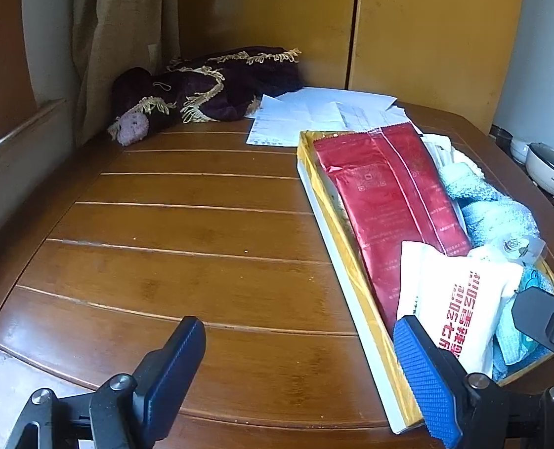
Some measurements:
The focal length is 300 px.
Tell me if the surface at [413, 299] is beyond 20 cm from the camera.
Nope
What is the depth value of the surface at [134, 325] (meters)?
Depth: 0.186 m.
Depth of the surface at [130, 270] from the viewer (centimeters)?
Its depth is about 22.5 cm.
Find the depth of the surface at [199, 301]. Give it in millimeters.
The camera is 206 mm from the surface at [199, 301].
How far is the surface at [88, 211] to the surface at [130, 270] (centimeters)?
Close to 11.6 cm.
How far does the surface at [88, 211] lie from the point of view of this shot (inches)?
Estimated at 11.2 in.
